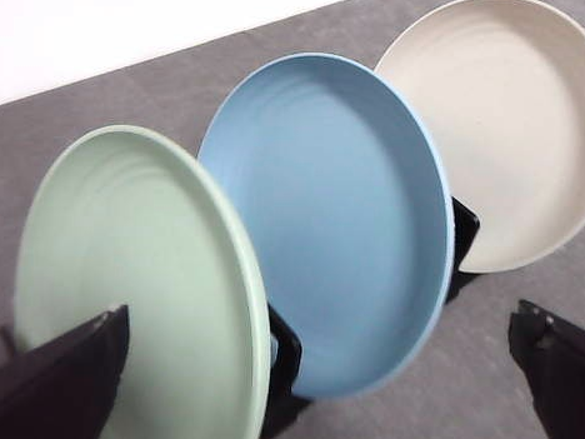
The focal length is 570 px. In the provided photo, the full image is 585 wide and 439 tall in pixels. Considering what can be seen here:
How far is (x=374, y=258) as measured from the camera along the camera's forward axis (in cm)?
33.1

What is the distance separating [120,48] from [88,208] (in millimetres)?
370

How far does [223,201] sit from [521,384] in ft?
0.89

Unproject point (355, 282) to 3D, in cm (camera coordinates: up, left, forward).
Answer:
(-3.8, -3.8, 34.1)

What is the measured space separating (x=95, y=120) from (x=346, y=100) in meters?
0.33

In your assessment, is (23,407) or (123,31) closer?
(23,407)

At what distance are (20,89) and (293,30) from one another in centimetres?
31.5

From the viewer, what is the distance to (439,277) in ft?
0.95

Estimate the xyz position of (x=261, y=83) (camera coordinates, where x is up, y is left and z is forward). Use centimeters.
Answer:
(8.9, 2.0, 37.2)

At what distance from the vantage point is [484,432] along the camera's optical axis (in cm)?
36.9

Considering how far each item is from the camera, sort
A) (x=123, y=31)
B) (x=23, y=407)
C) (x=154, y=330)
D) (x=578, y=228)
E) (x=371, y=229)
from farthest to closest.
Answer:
(x=123, y=31), (x=578, y=228), (x=371, y=229), (x=154, y=330), (x=23, y=407)

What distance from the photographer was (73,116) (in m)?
0.57

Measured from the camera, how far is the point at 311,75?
0.35 metres

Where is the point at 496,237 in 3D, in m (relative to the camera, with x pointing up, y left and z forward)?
(-0.013, -0.151, 0.413)

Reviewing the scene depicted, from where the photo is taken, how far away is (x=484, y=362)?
40.5 centimetres

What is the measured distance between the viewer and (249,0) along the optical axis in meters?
0.69

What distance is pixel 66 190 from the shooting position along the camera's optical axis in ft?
1.05

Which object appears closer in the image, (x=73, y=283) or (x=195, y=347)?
(x=195, y=347)

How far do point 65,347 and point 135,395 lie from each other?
18.8cm

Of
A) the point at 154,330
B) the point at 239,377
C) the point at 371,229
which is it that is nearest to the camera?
the point at 239,377

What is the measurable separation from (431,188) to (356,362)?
0.368 feet

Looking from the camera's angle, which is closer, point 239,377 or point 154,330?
point 239,377

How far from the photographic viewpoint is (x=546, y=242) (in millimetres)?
384
